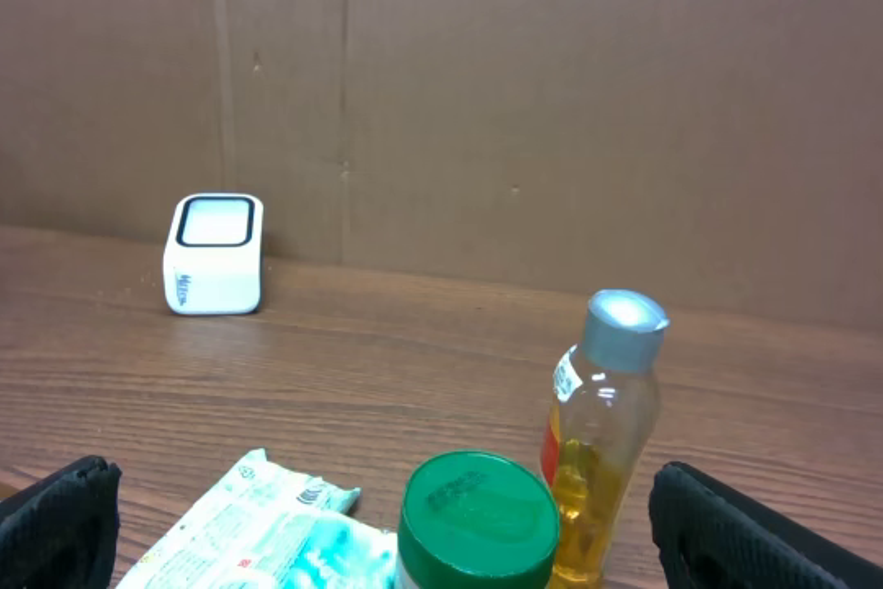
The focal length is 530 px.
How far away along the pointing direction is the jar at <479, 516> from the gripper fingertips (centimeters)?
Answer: 8.2 centimeters.
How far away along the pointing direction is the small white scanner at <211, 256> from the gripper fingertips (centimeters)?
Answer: 39.8 centimeters.
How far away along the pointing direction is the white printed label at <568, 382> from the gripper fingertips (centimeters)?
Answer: 12.1 centimeters.
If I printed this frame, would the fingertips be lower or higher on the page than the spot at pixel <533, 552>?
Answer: Higher.
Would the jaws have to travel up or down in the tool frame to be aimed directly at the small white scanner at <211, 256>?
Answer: Down.
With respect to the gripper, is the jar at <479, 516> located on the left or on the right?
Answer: Right.
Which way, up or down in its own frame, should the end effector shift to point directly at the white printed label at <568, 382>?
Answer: Down.
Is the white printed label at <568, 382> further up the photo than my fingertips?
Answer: Yes.
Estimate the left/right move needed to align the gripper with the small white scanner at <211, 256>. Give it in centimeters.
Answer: 17.9 centimeters to the left.
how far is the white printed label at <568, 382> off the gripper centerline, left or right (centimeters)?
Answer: 7.3 centimeters to the right.
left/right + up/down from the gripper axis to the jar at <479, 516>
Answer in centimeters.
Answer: 3.2 centimeters to the right, 9.6 centimeters down.
